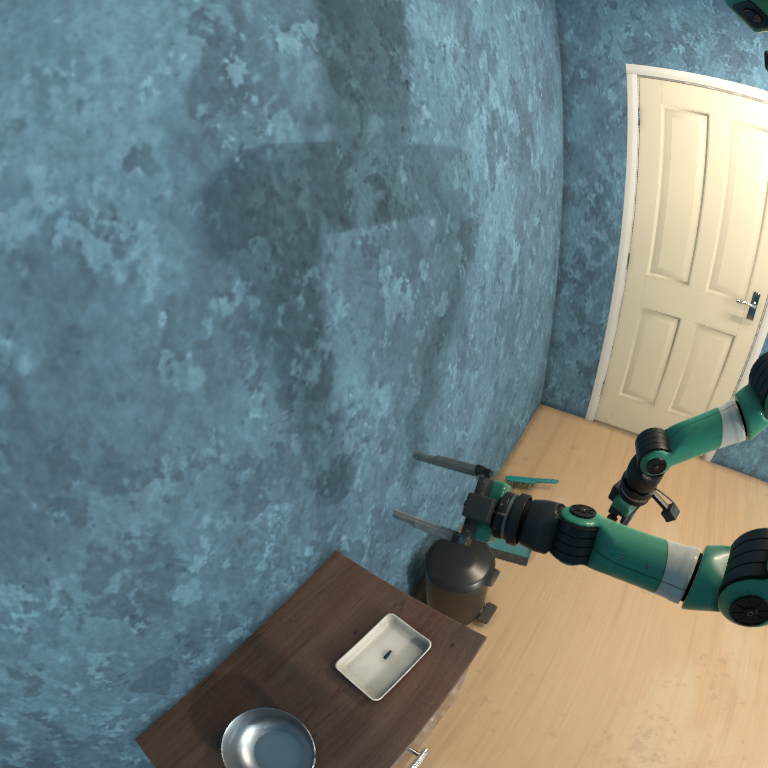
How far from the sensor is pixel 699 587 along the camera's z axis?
0.277 m

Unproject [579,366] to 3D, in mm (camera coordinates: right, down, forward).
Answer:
(1160, -104, 2170)

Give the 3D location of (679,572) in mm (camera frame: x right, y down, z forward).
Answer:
(310, 198, 304)

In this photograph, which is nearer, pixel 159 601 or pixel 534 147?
pixel 159 601

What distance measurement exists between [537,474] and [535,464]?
7.5cm

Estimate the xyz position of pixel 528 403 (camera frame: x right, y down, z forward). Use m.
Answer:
(0.826, 0.112, 2.176)

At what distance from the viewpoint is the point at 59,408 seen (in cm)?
34.8

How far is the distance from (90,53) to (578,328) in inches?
90.81

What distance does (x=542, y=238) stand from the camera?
62.49 inches

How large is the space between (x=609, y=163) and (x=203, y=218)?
1870 mm

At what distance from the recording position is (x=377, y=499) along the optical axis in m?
1.020

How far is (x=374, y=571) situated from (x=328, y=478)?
1.705ft

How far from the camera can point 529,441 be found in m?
2.222

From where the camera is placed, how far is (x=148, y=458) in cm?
46.5

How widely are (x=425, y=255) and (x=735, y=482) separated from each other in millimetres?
2323

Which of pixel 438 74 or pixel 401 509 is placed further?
pixel 401 509

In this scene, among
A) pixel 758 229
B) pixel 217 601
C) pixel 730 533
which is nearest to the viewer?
pixel 217 601

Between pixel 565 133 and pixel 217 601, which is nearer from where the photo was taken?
pixel 217 601

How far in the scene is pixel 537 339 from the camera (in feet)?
6.371

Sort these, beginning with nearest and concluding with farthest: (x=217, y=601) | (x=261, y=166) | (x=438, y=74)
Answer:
(x=261, y=166) → (x=217, y=601) → (x=438, y=74)

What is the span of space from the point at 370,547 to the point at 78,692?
2.765 feet

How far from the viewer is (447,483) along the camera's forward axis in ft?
4.691

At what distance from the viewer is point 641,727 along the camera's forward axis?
86.2cm
